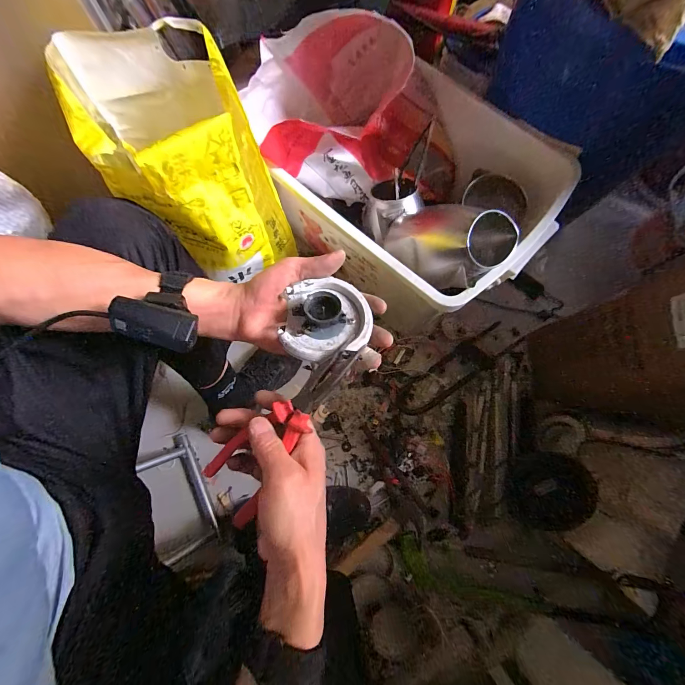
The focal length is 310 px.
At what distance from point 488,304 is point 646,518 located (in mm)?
515

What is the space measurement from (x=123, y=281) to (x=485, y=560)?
0.757 metres

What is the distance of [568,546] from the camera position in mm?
576

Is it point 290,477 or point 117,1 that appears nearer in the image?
point 290,477

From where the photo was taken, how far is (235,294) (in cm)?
31.6

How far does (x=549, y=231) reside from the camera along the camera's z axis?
0.520 m

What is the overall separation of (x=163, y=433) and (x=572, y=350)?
96.3 centimetres

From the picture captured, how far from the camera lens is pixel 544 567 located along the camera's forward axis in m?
0.572

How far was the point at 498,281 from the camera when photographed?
19.63 inches

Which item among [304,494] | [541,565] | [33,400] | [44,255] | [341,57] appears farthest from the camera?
[541,565]

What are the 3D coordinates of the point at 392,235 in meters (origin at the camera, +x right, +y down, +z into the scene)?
(0.092, -0.197, 0.563)

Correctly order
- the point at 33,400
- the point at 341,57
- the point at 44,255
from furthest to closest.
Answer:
1. the point at 341,57
2. the point at 33,400
3. the point at 44,255

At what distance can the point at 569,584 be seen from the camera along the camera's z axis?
557 millimetres

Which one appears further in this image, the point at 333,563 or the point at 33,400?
the point at 333,563

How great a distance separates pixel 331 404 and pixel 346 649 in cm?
41.4

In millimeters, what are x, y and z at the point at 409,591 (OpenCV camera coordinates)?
(131, 489, 599)

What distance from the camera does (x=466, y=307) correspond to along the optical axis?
79.0 centimetres

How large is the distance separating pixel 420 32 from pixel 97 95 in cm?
77.1

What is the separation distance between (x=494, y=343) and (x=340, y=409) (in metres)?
0.411

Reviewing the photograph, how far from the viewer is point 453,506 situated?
2.091ft

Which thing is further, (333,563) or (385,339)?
(333,563)

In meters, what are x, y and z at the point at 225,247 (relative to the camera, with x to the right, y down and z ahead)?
(-0.165, -0.135, 0.433)

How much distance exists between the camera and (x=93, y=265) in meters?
0.289
